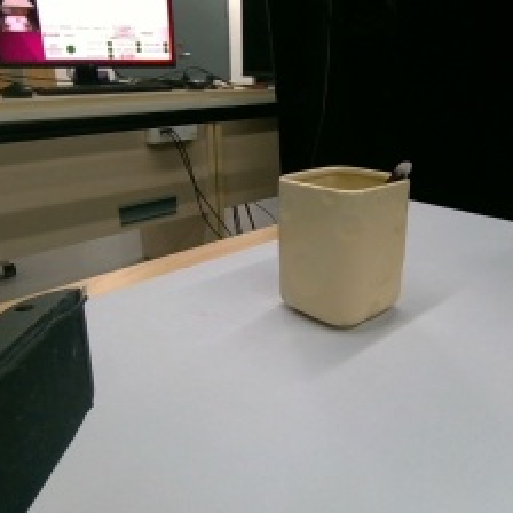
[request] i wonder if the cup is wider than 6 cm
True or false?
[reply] True.
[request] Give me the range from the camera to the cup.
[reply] 35.1 cm.
